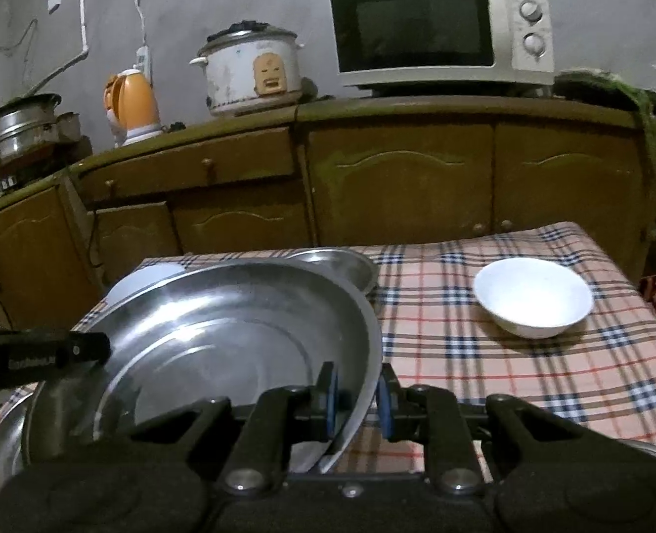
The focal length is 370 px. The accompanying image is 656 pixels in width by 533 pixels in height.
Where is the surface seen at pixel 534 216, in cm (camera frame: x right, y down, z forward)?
(41.3, -10.6, 65.6)

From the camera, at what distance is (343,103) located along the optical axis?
0.677 meters

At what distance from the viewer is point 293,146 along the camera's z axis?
0.721 m

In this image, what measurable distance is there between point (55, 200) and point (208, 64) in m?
0.626

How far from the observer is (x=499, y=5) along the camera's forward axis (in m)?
0.538

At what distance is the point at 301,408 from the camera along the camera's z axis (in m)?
0.094

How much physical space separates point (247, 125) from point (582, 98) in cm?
74.0

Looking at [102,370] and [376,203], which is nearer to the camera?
[102,370]

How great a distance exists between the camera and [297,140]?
2.366 ft

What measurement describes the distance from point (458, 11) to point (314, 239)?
0.591 meters

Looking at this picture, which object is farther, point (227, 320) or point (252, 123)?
point (252, 123)

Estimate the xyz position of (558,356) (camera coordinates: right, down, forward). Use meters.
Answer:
(0.258, 0.099, 0.345)

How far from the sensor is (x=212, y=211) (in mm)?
857

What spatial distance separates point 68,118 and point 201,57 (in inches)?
31.47

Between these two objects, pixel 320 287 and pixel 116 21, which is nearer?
pixel 320 287

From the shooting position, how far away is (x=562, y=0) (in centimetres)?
74.3

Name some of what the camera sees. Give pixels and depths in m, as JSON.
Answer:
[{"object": "checked tablecloth", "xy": [548, 382], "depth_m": 0.317}]

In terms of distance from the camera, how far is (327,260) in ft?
1.741
